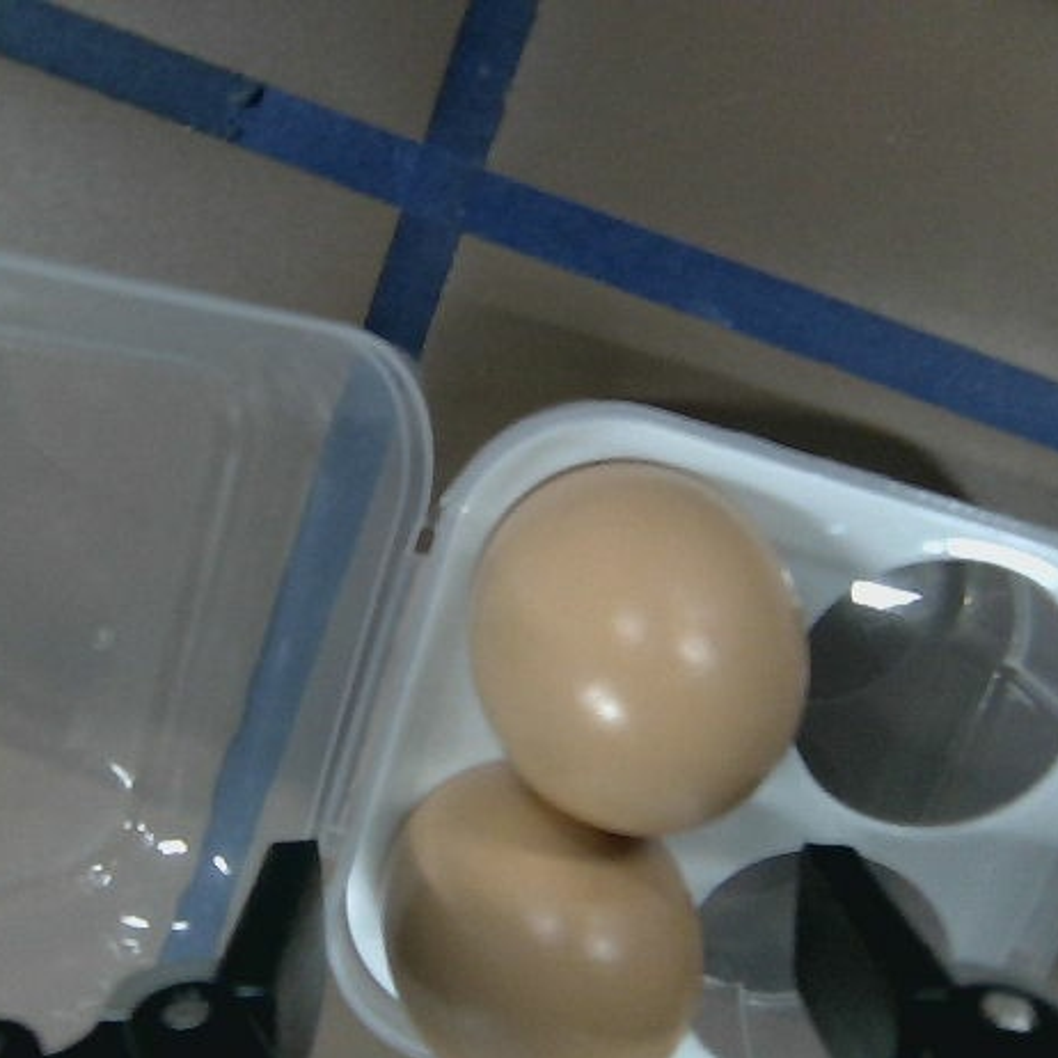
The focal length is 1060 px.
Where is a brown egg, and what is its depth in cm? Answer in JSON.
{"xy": [541, 928], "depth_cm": 12.9}
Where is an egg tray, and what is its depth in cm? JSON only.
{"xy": [992, 882], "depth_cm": 15.3}
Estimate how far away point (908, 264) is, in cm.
16.3
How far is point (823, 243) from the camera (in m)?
0.163
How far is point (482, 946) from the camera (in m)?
0.132
